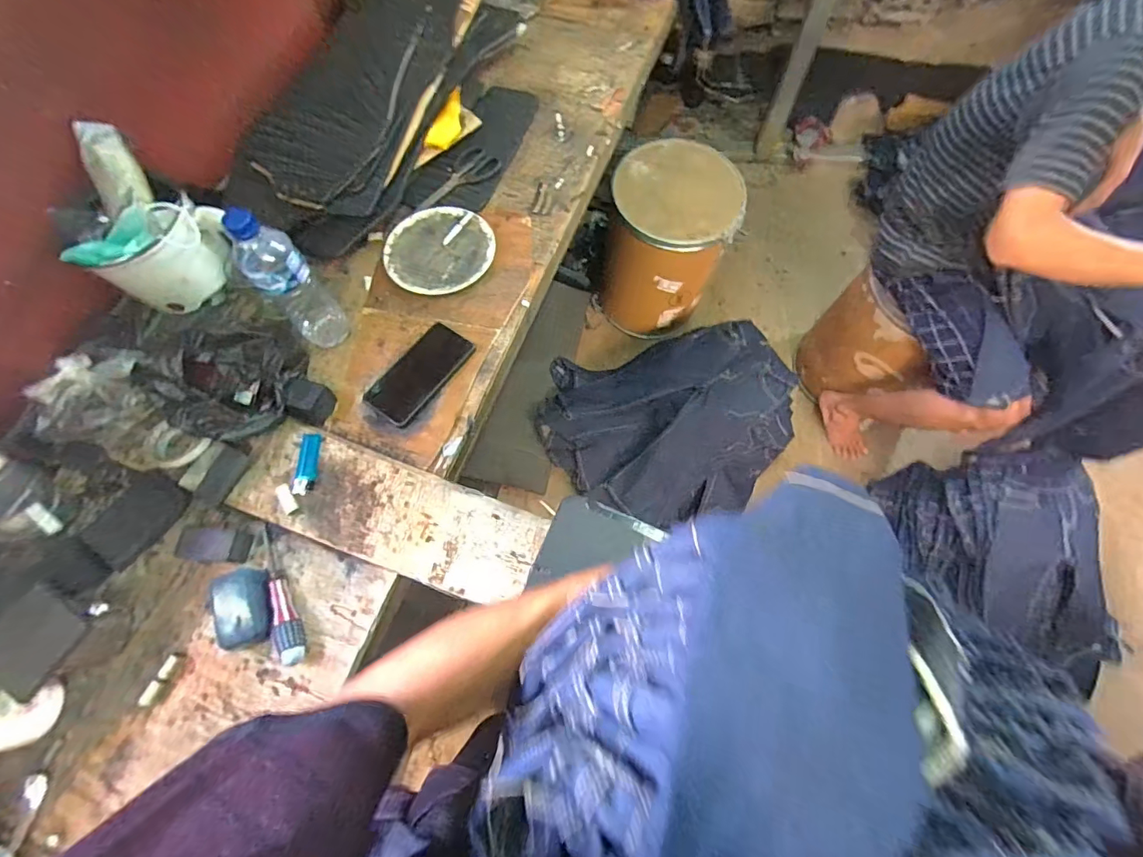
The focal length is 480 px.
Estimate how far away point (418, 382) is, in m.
0.693
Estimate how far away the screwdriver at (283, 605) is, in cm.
57.8
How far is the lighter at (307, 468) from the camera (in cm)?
62.5
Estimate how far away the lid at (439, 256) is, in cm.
77.3
